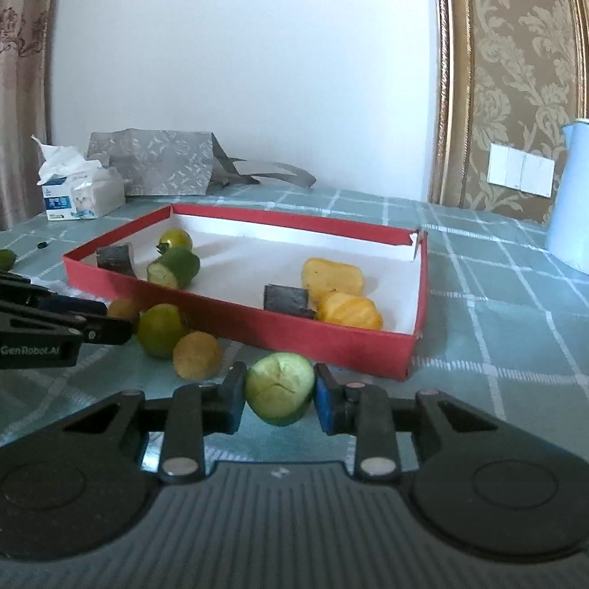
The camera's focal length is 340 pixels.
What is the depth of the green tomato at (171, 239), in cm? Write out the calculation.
Physical size: about 3.4 cm
Endpoints: (158, 242), (191, 237)
Size in pixels = sqrt((191 - 158)^2 + (242 - 237)^2) = 33 px
Depth = focal length * physical size / size in pixels = 340 * 3.4 / 33 = 35.0 cm
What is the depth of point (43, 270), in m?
0.337
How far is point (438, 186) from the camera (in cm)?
65.3
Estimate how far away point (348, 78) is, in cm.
68.8
